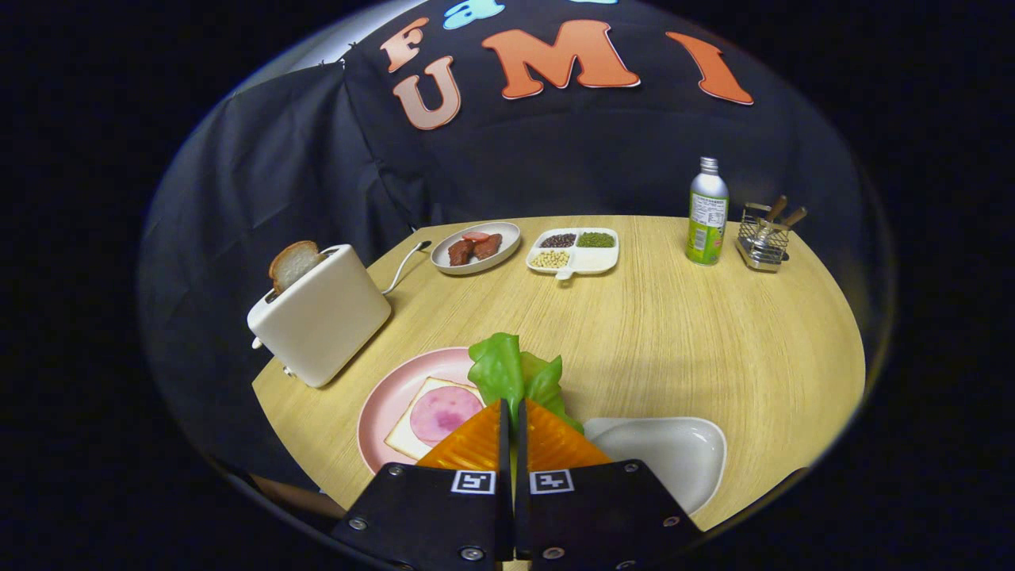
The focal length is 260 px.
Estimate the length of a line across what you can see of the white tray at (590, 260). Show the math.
Real size ≈ 15.5 cm
Edges: (528, 254), (618, 254)
Size in the image = 618 - 528 = 90 px
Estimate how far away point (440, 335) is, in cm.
35.9
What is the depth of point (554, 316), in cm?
33.4
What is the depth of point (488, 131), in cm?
60.5
